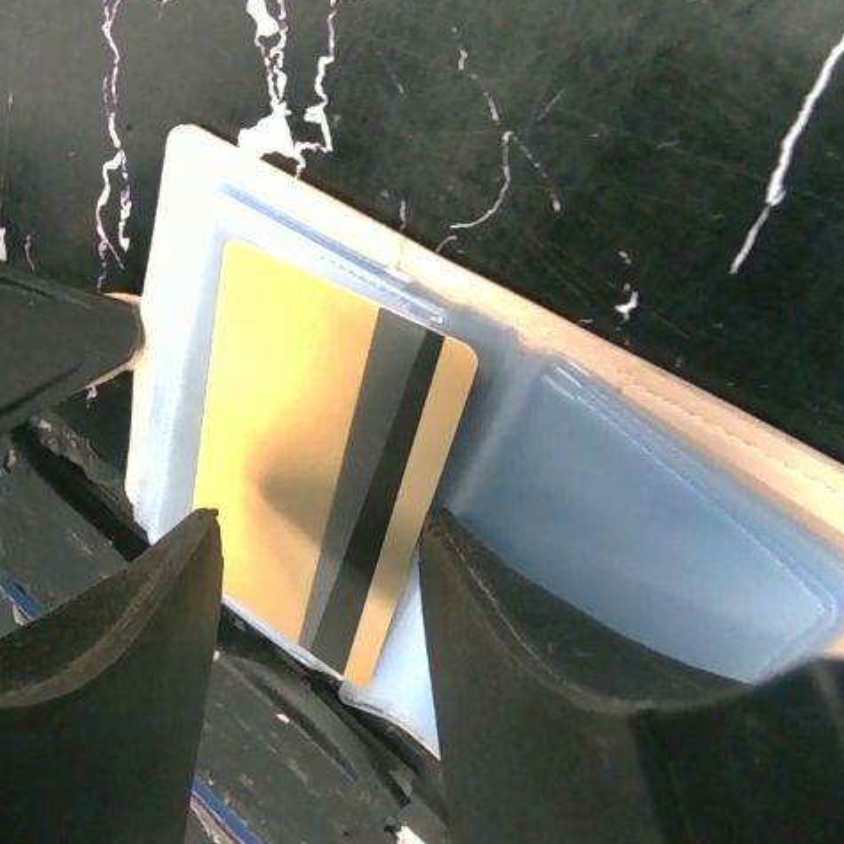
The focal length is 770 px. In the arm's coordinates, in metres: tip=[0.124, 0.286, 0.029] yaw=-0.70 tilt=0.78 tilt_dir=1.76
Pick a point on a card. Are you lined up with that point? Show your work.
Card: at (340, 382)
Spot straight below the gripper: (346, 504)
Error right in the picture: about -0.002 m
Error up in the picture: about 0.026 m
Picture right, in the arm's axes = (cos(yaw), sin(yaw)) = (cos(-0.70), sin(-0.70)) = (0.765, -0.644)
Picture up, in the arm's axes = (-sin(yaw), cos(yaw)) = (0.644, 0.765)
Move = error right * picture right + error up * picture up = -0.002 * (0.765, -0.644) + 0.026 * (0.644, 0.765) = (0.015, 0.021) m
Target = tip + move = (0.124, 0.286) + (0.015, 0.021) = (0.139, 0.307) m
Length of the move = sqrt(0.015^2 + 0.021^2) = 0.026 m
Lined up (within 0.02 m)? 0.026 >= 0.02, so no
